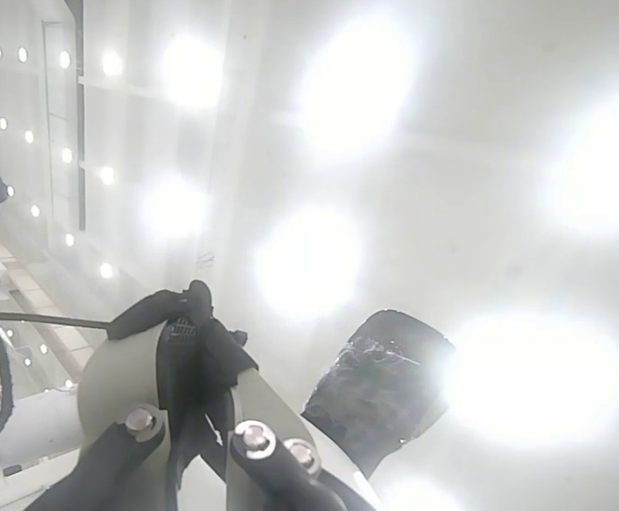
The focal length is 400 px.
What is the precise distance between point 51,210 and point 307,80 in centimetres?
461.8

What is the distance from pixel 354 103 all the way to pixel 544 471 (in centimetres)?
296.3

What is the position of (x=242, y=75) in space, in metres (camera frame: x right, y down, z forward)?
(-0.714, -1.641, 4.193)

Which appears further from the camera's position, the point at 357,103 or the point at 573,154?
the point at 357,103

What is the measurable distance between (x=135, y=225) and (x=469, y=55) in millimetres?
3860

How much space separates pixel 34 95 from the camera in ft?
19.149

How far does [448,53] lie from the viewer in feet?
10.599

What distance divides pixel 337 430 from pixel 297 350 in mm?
3703

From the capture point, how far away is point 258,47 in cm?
407.6

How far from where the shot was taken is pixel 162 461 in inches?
3.19

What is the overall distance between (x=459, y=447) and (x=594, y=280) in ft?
4.560

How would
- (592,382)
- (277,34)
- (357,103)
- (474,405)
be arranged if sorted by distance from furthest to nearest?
1. (277,34)
2. (357,103)
3. (474,405)
4. (592,382)

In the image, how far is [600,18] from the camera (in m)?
2.795

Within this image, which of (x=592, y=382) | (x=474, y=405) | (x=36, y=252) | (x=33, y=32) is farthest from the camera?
(x=36, y=252)

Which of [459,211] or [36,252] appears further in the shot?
[36,252]

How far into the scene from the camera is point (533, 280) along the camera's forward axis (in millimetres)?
2941

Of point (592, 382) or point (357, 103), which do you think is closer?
point (592, 382)

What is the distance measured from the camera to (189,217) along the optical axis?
15.344ft

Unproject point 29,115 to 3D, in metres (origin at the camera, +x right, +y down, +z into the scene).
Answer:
(-4.361, -2.187, 5.944)

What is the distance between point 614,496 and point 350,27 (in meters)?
3.647

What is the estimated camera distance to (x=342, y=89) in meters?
3.693

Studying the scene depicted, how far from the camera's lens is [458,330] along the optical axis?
3.174 metres

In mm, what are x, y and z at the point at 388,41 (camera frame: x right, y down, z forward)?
(465, -1450, 3470)
